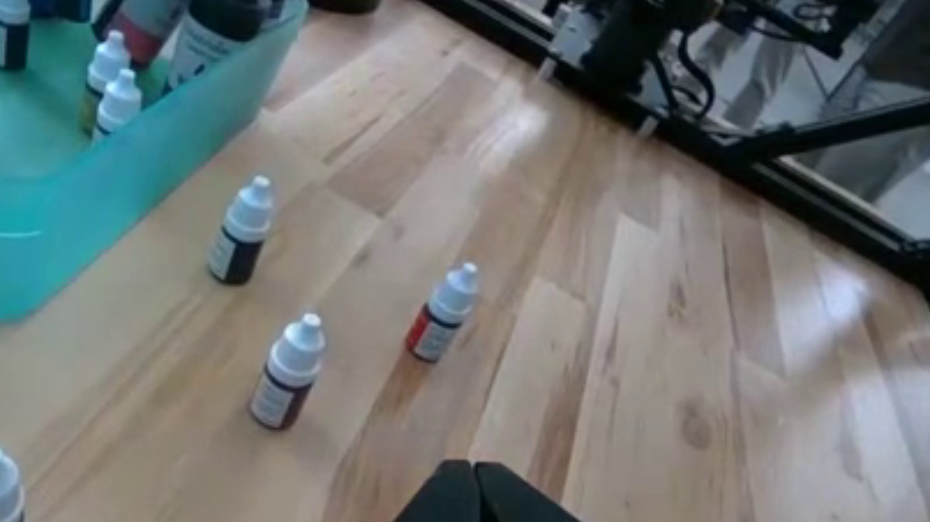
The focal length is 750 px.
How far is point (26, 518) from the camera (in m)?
0.219
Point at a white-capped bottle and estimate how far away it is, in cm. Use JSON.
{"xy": [446, 308], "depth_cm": 32.7}
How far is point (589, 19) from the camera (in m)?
0.681
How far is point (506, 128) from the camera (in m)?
0.578
